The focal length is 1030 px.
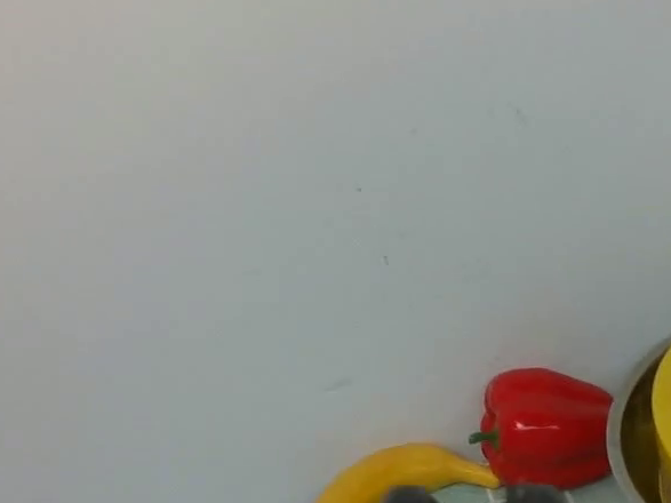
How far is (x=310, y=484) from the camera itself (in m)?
0.678

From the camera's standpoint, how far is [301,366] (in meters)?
0.637

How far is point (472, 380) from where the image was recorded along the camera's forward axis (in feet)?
2.161

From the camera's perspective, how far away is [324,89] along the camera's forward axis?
560 millimetres

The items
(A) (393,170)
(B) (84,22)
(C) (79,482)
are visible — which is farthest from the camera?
(C) (79,482)

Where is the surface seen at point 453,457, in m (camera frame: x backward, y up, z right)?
(-0.660, -0.134, 0.076)

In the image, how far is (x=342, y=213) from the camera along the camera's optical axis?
1.950ft

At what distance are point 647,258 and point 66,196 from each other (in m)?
0.345

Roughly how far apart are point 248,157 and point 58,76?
102 mm

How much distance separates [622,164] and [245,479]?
0.310 meters

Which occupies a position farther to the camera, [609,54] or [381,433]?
[381,433]

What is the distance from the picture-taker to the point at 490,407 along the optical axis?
0.633 m

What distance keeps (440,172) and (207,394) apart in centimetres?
19.7

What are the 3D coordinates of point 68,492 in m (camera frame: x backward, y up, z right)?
(-0.654, -0.149, -0.164)

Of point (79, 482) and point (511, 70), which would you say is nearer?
point (511, 70)

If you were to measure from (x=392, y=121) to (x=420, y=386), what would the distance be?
0.589ft

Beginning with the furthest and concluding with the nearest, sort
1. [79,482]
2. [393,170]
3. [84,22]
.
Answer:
1. [79,482]
2. [393,170]
3. [84,22]

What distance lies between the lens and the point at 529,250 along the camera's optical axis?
621 millimetres

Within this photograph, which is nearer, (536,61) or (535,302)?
(536,61)

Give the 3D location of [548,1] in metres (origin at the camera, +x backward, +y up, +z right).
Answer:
(-0.554, 0.134, 0.114)

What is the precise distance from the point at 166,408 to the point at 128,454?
0.040 meters

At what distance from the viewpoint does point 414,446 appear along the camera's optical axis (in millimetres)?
667

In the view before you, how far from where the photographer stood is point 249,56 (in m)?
0.547
